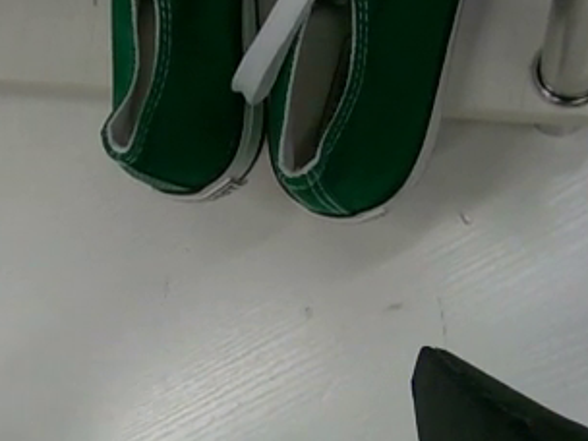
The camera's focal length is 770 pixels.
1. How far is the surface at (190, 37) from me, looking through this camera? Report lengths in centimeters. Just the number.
29.9
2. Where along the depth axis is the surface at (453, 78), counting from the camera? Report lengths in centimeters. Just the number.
34.0
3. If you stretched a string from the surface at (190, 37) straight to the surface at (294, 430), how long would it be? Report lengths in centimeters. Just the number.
21.1
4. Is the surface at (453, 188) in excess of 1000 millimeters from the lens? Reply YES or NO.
NO
